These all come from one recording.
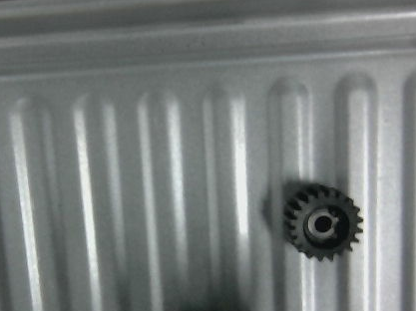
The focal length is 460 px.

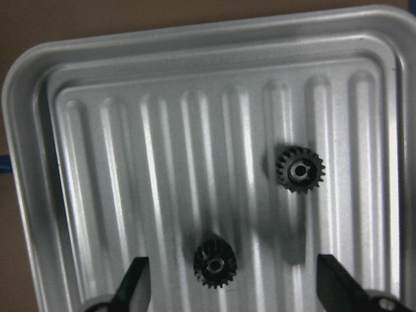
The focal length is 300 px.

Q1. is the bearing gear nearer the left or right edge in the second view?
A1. Right.

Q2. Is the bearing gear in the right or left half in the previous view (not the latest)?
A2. Right.

